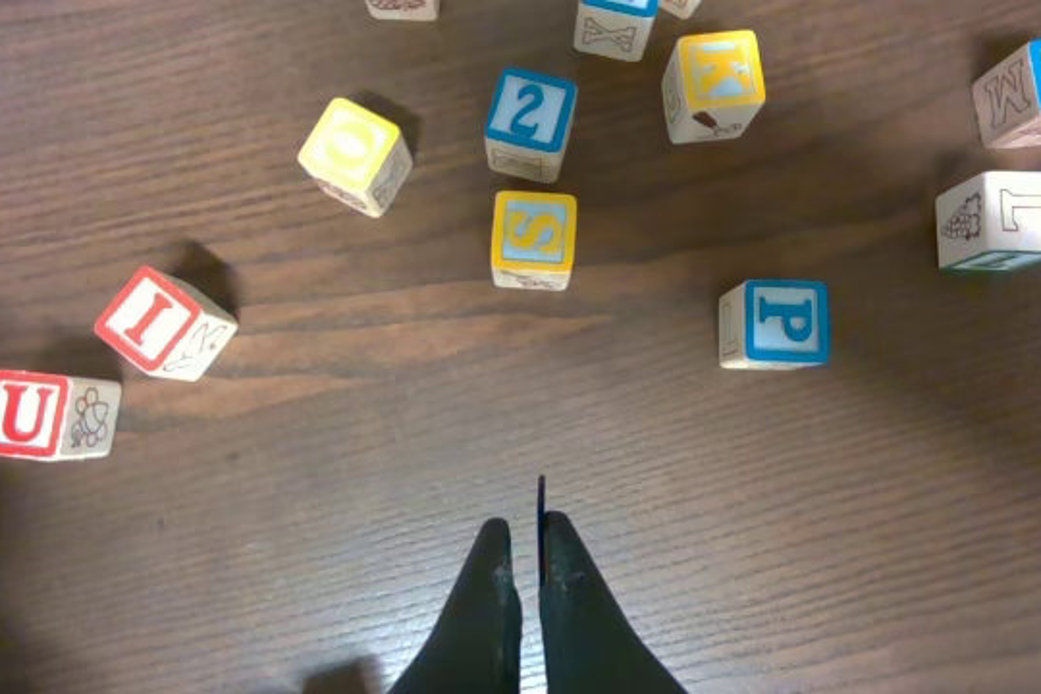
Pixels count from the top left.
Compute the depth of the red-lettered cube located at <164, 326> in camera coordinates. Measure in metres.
roughly 0.223 m

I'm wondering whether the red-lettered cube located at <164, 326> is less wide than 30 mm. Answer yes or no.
no

